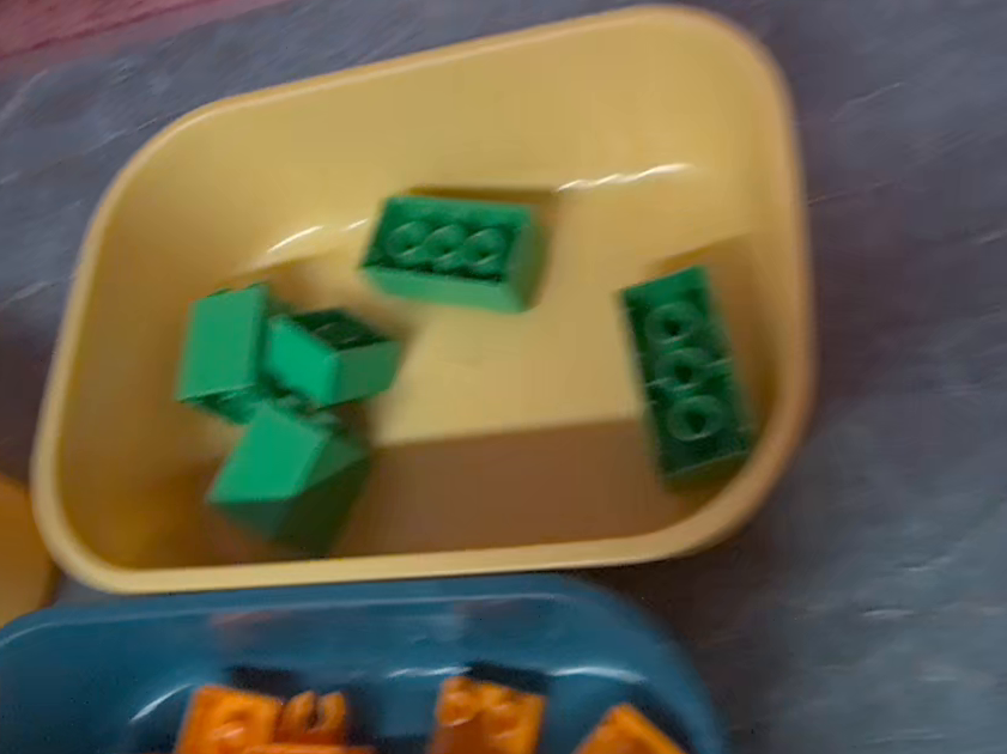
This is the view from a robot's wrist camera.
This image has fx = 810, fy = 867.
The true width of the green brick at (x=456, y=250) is 40 millimeters.
